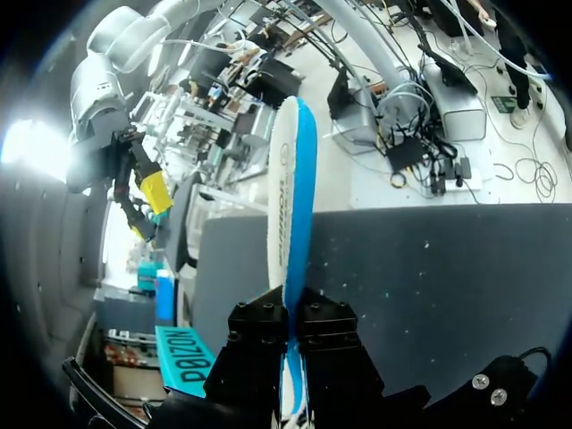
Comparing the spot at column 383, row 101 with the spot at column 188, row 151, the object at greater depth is the spot at column 188, row 151.
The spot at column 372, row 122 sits 0.75 m from the camera.
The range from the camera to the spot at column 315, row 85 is 1.61 m.
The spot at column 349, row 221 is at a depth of 0.23 m.
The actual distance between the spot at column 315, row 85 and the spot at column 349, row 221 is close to 1.99 m.
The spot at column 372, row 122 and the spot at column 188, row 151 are 3.54 m apart.
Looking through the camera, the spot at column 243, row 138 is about 1.75 m away.
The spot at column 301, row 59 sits 2.04 m from the camera.
